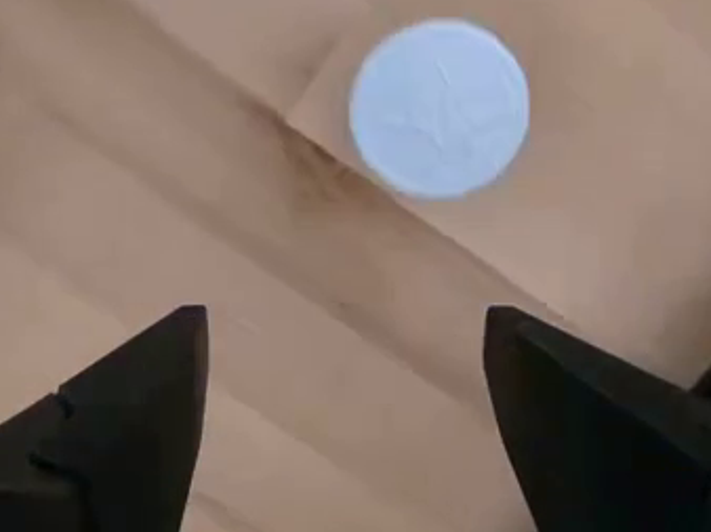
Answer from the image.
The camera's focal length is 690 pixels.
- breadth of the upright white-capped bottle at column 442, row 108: 1.5 inches.
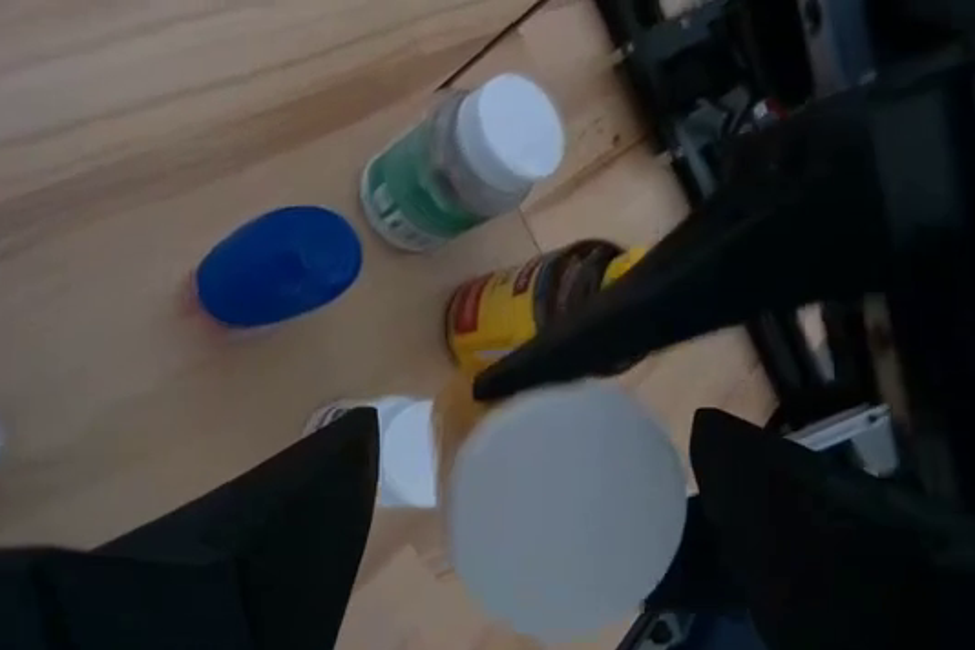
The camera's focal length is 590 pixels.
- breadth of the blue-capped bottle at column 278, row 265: 1.5 inches.
